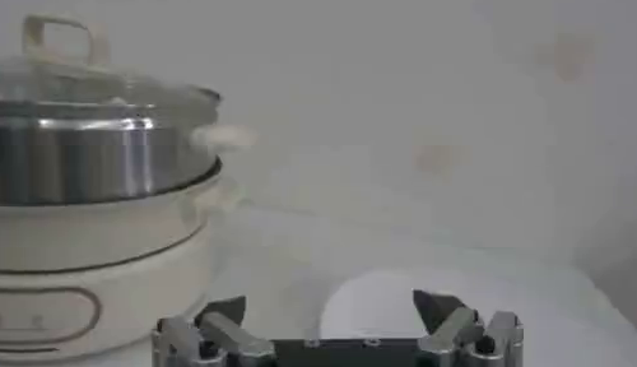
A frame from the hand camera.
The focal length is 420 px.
I want to know how far the point at (354, 236) is from the camera. Roughly is fine. Answer: About 0.68 metres.
Looking at this photo, what's the depth of the steamer near (43, 154)? Roughly is fine. Answer: About 0.29 metres.
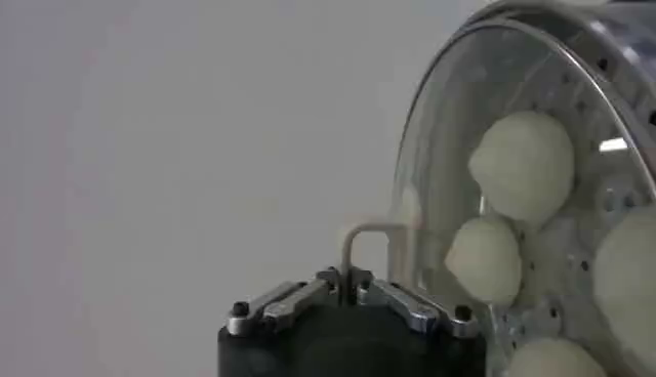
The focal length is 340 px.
I want to know how far the point at (278, 143) is from the camera. Roughly is fine. Answer: About 0.53 metres.
Looking at this photo, what's the depth of the point at (293, 205)? Roughly is fine. Answer: About 0.54 metres.
